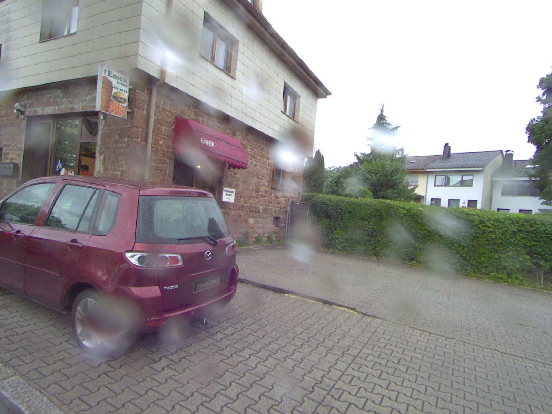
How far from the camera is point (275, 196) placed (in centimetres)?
1345

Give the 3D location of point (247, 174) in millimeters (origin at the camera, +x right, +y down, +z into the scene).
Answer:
(-973, -1059, 11608)

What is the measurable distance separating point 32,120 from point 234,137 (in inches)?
225

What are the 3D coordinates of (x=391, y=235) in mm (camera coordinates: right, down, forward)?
(4074, 965, 12058)

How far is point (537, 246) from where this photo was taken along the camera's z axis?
1023cm

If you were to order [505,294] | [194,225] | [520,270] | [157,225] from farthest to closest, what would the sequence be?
[520,270], [505,294], [194,225], [157,225]

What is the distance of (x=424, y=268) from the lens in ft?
37.2

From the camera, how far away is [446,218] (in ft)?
37.2

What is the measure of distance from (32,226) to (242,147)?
7254 mm

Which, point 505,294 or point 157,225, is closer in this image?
point 157,225

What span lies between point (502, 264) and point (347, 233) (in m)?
4.87

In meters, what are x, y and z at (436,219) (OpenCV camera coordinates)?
(5.37, 0.41, 11.50)

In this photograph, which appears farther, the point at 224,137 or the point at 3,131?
the point at 3,131

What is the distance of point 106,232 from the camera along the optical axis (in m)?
2.94

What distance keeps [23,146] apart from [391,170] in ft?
51.4

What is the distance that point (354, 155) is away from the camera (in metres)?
28.2

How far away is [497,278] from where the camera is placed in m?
10.4

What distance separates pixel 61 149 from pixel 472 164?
130 ft

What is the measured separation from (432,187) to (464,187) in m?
3.38

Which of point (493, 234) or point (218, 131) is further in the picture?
point (493, 234)

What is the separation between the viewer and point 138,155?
24.9ft

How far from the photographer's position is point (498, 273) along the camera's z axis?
1054 cm

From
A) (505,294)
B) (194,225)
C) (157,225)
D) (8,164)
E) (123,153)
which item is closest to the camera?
(157,225)
